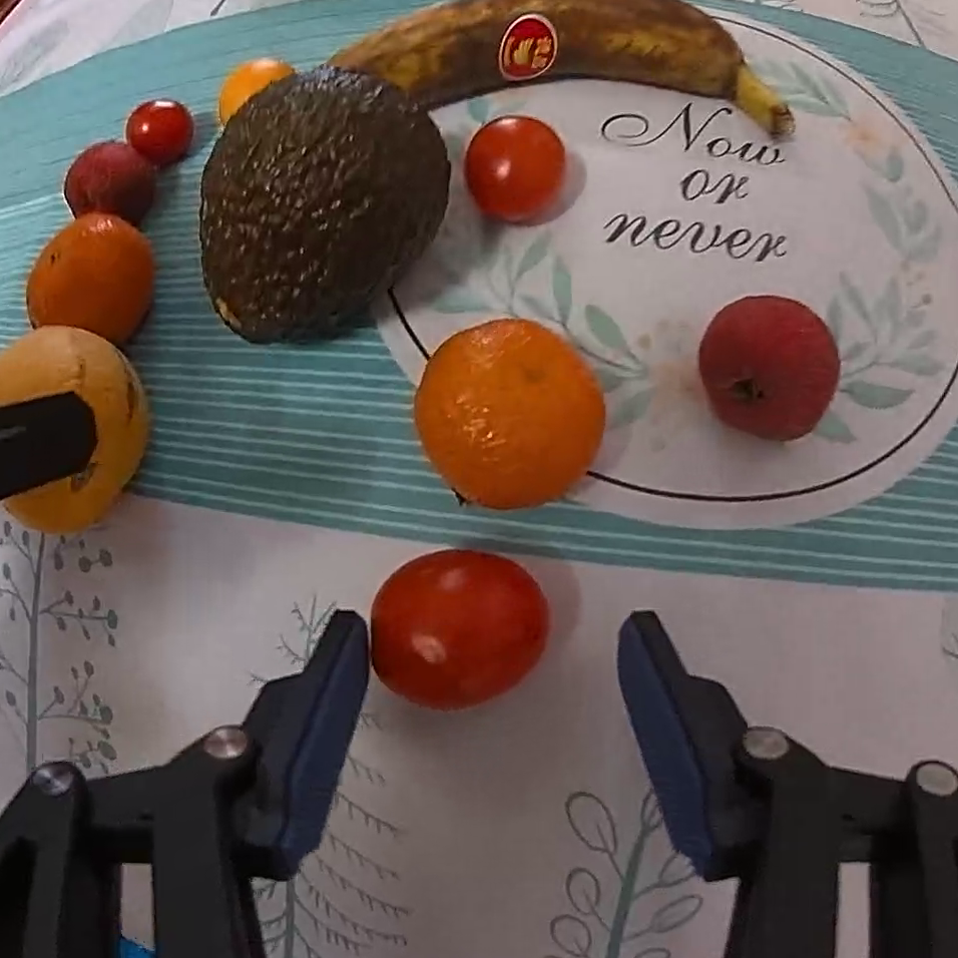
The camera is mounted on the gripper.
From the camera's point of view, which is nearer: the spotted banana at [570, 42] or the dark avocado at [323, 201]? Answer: The dark avocado.
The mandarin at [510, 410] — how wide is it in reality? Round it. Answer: About 4 centimetres.
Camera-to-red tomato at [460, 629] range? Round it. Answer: About 11 centimetres.
